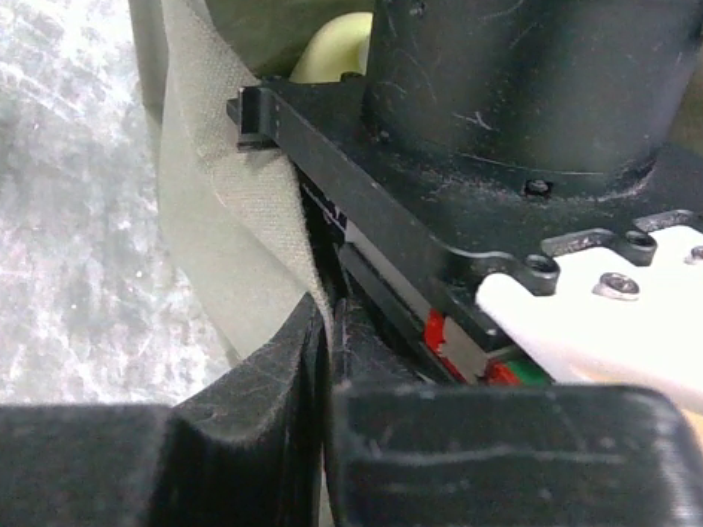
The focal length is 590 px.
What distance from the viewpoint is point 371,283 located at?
10.6cm

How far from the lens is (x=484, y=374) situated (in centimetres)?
7.7

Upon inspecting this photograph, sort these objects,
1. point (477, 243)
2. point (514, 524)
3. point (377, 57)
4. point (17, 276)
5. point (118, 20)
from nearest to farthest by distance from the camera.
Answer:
1. point (514, 524)
2. point (477, 243)
3. point (377, 57)
4. point (17, 276)
5. point (118, 20)

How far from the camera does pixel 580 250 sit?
0.08 metres

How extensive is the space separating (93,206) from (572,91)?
366 mm

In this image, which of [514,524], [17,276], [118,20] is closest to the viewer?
[514,524]

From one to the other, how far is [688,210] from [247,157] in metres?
0.09

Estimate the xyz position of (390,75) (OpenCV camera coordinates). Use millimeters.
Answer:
(7, -32, 98)

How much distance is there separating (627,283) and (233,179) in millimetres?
91

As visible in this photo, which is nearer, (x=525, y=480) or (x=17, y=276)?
(x=525, y=480)

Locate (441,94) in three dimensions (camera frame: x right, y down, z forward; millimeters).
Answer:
(14, -26, 90)

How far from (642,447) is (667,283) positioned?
0.171 ft

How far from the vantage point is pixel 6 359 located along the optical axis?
368 millimetres

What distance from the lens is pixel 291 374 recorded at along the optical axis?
0.297ft

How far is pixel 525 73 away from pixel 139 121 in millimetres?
366

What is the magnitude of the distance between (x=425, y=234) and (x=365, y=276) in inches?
1.06

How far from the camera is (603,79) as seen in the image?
8.2cm

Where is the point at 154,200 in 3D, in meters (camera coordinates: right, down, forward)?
(-0.134, -0.043, 0.398)

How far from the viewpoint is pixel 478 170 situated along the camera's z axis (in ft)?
0.30

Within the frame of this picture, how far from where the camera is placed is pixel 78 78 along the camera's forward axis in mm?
388

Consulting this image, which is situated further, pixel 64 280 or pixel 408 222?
pixel 64 280

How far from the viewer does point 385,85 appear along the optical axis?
0.10 meters

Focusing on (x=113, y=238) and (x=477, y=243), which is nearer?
(x=477, y=243)
